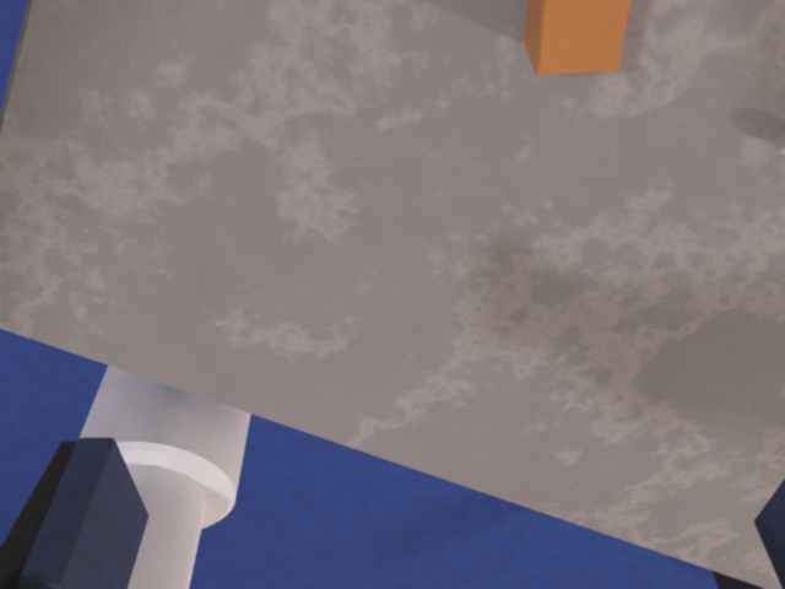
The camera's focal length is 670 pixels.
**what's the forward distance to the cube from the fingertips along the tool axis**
13.1 centimetres

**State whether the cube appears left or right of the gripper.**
right

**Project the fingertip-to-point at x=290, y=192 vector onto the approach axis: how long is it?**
15.5 centimetres

